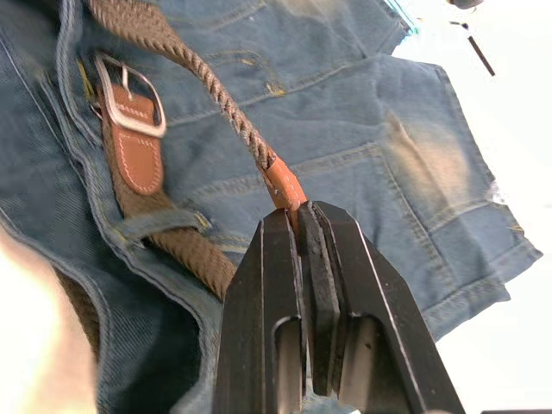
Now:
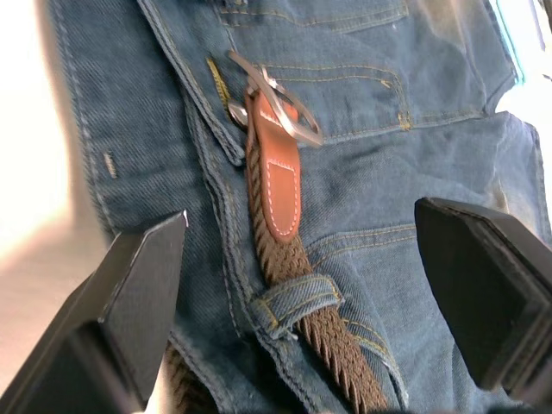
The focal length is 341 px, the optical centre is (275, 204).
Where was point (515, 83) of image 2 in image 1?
[408, 34]
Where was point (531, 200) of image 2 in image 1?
[452, 129]
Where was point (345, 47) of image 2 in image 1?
[199, 42]
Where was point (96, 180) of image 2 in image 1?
out of view
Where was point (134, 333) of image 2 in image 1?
on the gripper
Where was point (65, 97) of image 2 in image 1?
out of view
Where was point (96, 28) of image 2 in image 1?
out of view
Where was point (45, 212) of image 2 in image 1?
out of view
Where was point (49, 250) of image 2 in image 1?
out of view
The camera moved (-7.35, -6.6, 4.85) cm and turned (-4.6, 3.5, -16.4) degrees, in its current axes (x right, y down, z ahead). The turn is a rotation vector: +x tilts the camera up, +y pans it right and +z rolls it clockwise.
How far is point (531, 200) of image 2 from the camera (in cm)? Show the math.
In image 1: (452, 129)
Lens distortion: small
Corrected for the turn = (452, 129) rotated by (4.6, -3.5, 16.4) degrees = (446, 153)
Parallax in x = 446 - 531 = -85 px
Pixels from centre = 446 - 275 = 171 px
Depth = (focal length × move right - pixels from centre × move ahead) / parallax = (341 × (-7.35) - 171 × 4.85) / (-85) = (-2506.35 - 829.35) / (-85) = -3335.7 / (-85) = 39.2 cm
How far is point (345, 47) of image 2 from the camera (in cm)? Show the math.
In image 1: (199, 42)
Lens distortion: small
Corrected for the turn = (199, 42) rotated by (4.6, -3.5, 16.4) degrees = (229, -14)
Parallax in x = 229 - 345 = -116 px
Pixels from centre = 229 - 275 = -46 px
Depth = (focal length × move right - pixels from centre × move ahead) / parallax = (341 × (-7.35) - (-46) × 4.85) / (-116) = (-2506.35 - (-223.1)) / (-116) = -2283.25 / (-116) = 19.7 cm
